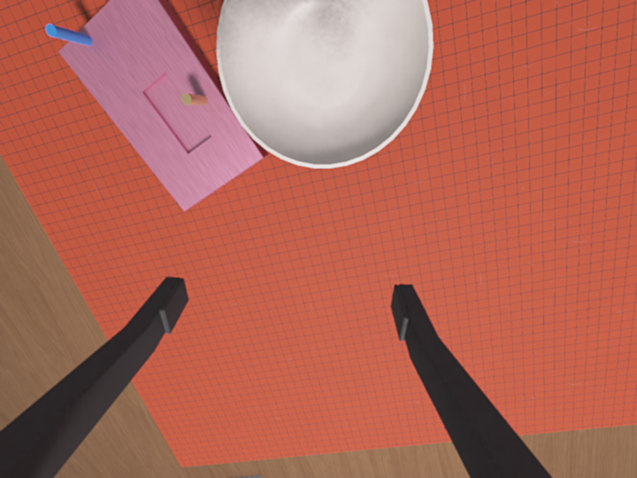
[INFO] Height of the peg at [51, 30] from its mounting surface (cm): 3.8
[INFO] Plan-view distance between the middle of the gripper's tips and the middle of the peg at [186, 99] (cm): 13.0
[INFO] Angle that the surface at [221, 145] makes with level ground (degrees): 0
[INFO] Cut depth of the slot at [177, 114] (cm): 0.5
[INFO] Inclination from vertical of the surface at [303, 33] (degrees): 89
